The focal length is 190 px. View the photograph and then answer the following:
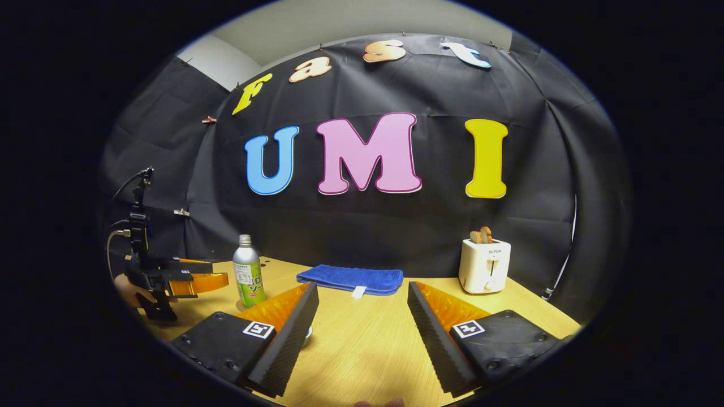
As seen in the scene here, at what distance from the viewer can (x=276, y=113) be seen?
31.90 inches

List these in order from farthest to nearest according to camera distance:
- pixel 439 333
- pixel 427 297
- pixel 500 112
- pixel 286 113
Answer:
pixel 286 113 → pixel 500 112 → pixel 427 297 → pixel 439 333

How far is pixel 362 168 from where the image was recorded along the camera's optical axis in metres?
0.65

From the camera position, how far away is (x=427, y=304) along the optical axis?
0.10m

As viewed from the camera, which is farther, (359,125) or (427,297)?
(359,125)

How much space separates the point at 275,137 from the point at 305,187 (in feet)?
1.25

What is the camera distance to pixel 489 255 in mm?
370

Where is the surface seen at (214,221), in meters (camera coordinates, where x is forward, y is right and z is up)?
(0.916, -1.011, -0.096)

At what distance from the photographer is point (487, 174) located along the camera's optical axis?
49.3cm

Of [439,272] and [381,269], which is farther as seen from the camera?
[381,269]

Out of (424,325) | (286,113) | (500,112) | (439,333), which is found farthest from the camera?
(286,113)

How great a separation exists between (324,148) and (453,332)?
29.86 inches

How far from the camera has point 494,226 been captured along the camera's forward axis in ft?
1.66

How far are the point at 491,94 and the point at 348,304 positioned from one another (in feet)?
3.29

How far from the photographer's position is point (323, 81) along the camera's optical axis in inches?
29.00

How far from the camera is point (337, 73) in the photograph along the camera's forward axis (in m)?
0.72

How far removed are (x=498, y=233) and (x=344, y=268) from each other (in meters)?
0.60

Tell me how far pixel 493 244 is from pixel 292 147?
34.57 inches

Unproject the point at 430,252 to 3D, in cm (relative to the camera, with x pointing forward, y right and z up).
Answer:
(60.8, 23.7, -17.8)

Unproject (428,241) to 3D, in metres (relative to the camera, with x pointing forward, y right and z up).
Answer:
(0.605, 0.226, -0.130)

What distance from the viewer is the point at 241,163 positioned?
86.2 cm

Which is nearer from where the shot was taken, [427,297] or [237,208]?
[427,297]

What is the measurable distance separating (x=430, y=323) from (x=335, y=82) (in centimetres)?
104.8
